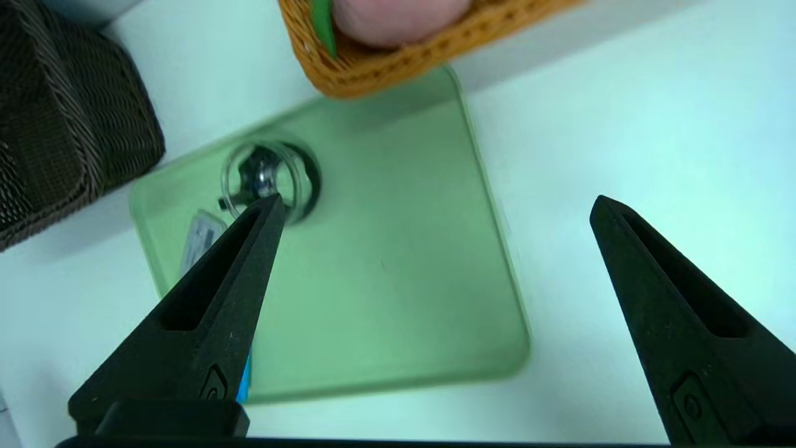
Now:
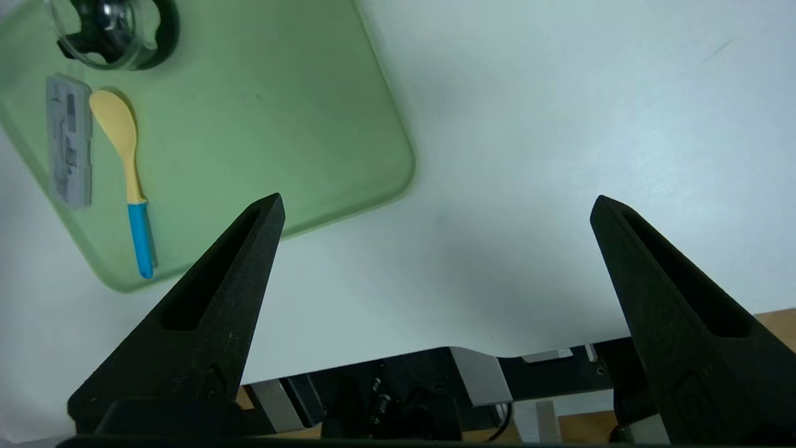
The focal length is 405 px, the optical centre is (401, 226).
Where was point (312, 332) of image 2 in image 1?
out of view
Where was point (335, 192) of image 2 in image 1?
[444, 357]
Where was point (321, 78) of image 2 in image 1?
[447, 255]
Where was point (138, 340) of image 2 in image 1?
on the gripper
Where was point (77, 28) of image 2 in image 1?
[237, 190]
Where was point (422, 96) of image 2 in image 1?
[545, 288]
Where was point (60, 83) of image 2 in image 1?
[204, 219]
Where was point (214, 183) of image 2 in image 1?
[325, 327]
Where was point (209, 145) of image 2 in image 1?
[326, 293]
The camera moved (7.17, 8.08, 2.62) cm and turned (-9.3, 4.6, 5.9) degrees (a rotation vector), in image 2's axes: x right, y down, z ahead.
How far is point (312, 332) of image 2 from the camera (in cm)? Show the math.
In image 1: out of view, so can't triangulate
Depth: about 39.7 cm
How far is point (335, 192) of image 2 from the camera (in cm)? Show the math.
In image 1: (444, 357)
Lens distortion: small
Without the rotation = (444, 357) rotated by (9.3, -4.6, -5.9) degrees = (420, 284)
Disparity in y = 284 - 192 = 92 px
Pixels from centre = 284 - 226 = 58 px
Depth = (focal length * move down - pixels from centre * move ahead) / disparity = (405 * 8.08 - 58 * 2.62) / 92 = (3272.4 - 151.96) / 92 = 3120.44 / 92 = 33.9 cm
